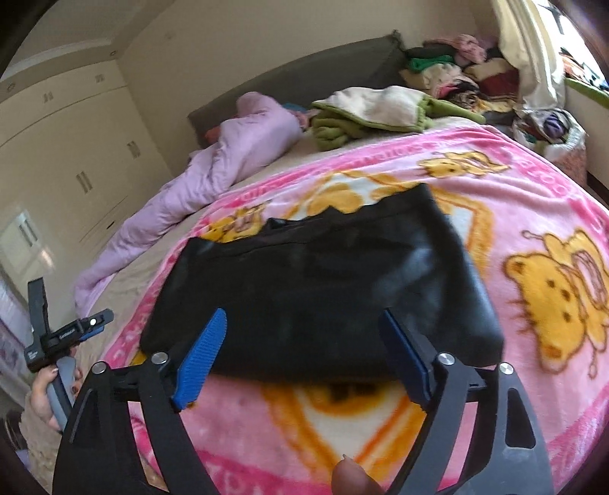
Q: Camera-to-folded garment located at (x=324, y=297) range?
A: 23.4 centimetres
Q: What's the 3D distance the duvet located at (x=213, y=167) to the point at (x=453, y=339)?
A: 100.6 centimetres
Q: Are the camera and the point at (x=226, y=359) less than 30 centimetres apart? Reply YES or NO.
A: YES
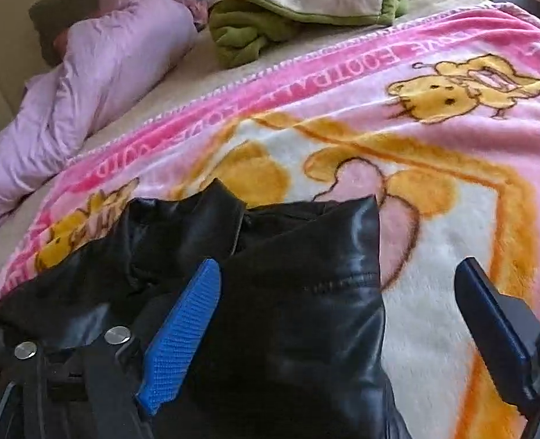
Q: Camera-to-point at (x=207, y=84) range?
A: 79.3 centimetres
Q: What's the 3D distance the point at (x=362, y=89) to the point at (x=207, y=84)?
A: 44.9 centimetres
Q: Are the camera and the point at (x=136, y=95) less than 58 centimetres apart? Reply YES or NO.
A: NO
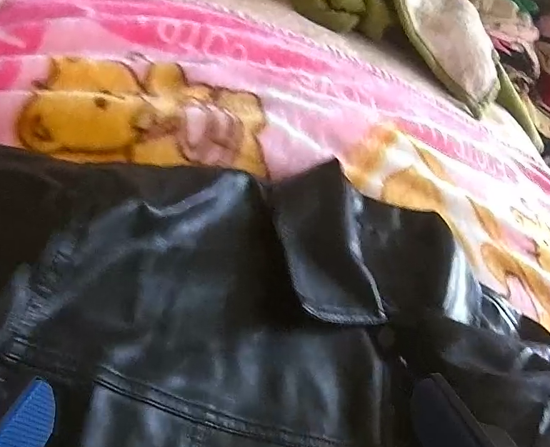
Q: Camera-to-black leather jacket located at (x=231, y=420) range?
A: 19.8 centimetres
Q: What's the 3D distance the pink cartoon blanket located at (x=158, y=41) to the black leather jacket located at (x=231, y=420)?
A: 36.2 centimetres
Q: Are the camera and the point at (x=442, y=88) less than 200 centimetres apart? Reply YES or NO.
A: YES
